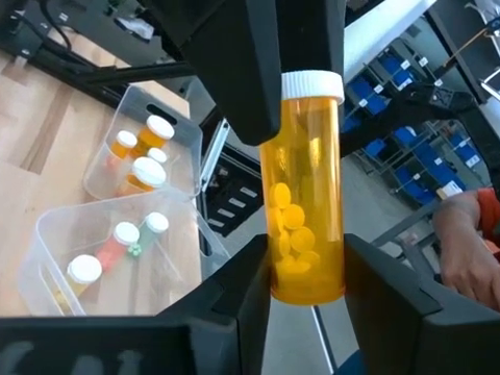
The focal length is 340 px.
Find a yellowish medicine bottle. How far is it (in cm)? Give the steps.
Position in the image: (301, 152)
Endpoints: (301, 71), (303, 304)
Span in the image = √((303 - 301)² + (304 - 71)²) = 233 px
True span ≈ 6.6 cm
Distance from the camera = focal length · true span / span in the image = 340 · 6.6 / 233 = 9.6 cm
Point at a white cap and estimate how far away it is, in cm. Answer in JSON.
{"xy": [305, 83], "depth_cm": 9.2}
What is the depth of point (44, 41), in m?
0.53
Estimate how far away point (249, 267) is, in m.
0.08
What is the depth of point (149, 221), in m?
0.40
